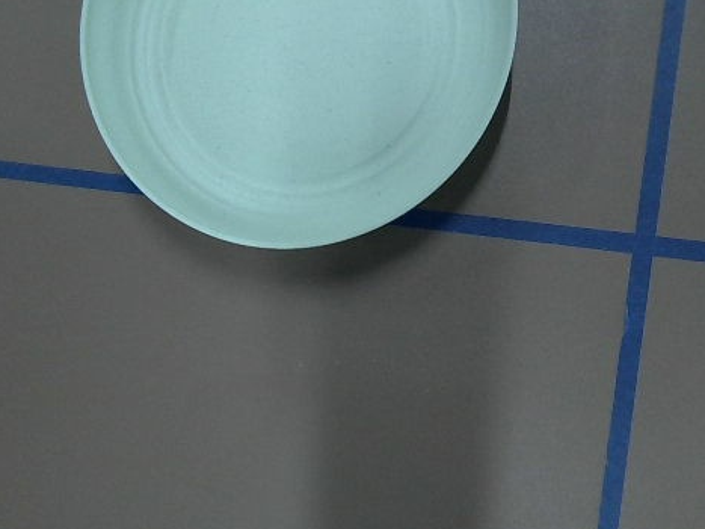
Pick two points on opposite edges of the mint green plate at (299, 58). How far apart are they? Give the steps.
Actual size ≈ 22.2 cm
Edges: (83, 73), (507, 73)
Size in the image = 507 - 83 = 424 px
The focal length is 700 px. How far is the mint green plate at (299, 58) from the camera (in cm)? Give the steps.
Distance from the camera = focal length · actual size / size in the image = 700 · 22.2 / 424 = 36.7 cm
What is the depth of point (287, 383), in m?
0.375
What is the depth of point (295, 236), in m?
0.350
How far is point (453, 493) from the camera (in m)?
0.359
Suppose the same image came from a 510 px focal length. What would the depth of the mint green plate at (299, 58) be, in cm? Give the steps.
Distance from the camera = focal length · actual size / size in the image = 510 · 22.2 / 424 = 26.7 cm
